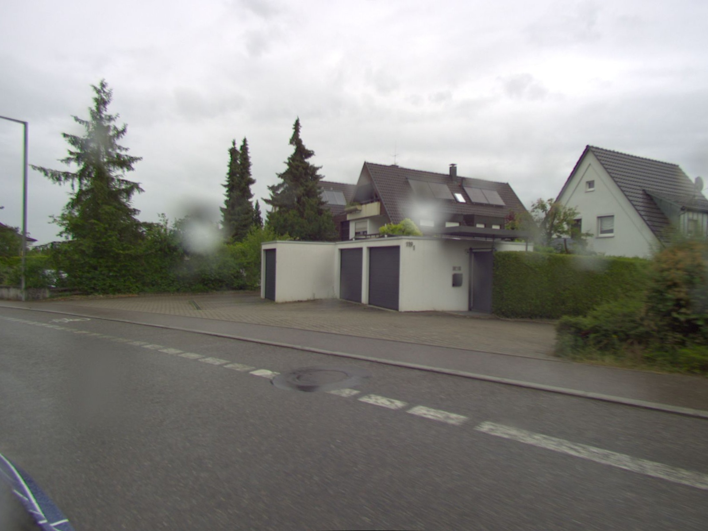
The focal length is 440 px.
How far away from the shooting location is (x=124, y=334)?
10351 mm

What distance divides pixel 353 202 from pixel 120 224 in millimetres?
20966

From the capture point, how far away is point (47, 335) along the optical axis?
10511mm

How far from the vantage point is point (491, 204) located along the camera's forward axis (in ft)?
131

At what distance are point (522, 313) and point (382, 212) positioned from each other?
20.8 m

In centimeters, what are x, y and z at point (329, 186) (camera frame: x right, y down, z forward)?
(-245, -801, 4614)

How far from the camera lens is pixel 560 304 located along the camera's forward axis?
1461cm

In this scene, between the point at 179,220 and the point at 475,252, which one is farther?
the point at 179,220

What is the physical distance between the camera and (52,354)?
8.10 m

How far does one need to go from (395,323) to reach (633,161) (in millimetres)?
23292

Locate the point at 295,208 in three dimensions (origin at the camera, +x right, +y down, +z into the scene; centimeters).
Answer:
(-451, -430, 3448)

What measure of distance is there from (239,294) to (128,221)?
690 centimetres

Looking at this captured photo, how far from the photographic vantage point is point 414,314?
44.9ft

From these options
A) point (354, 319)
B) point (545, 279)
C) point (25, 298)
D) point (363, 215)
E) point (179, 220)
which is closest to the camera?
point (354, 319)

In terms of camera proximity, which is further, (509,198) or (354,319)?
(509,198)

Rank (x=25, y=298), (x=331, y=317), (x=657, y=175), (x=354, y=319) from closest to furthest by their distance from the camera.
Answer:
(x=354, y=319) → (x=331, y=317) → (x=25, y=298) → (x=657, y=175)

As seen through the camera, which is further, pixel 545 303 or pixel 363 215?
pixel 363 215

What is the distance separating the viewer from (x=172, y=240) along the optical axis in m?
23.5

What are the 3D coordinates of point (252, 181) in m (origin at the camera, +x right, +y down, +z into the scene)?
(-9.75, -7.88, 43.07)

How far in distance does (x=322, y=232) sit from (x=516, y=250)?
1796 centimetres

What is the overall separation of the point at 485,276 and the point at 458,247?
138 centimetres

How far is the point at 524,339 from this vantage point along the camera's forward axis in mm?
9462

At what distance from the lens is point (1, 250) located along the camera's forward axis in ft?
136
